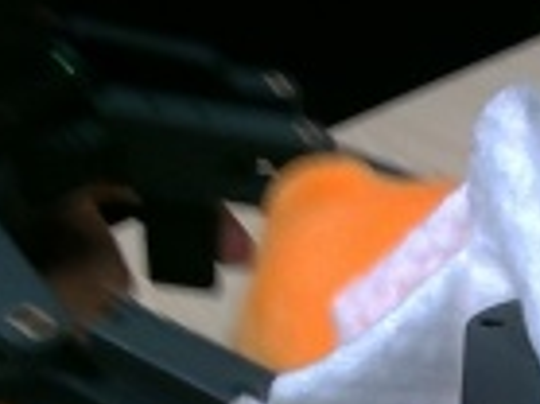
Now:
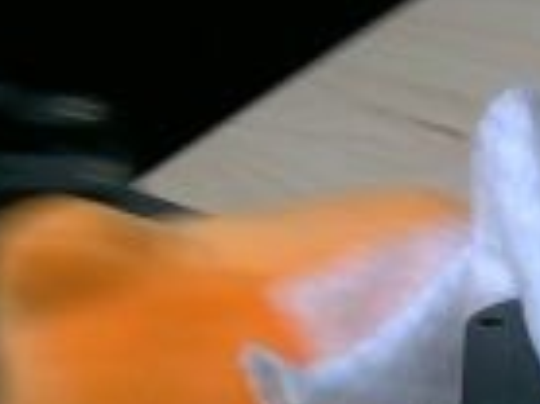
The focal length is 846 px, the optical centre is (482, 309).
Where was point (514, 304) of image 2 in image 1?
moved
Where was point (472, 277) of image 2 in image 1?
moved
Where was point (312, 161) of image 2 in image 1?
hidden
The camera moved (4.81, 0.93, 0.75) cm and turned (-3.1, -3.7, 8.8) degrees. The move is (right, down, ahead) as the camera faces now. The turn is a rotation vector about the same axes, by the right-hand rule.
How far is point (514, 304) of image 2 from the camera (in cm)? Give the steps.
Same point in image 1: it moved, so can't triangulate
Depth by eye ≈ 10.2 cm
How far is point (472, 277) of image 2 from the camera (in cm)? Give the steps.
Same point in image 1: it moved, so can't triangulate
Depth by eye ≈ 11.0 cm
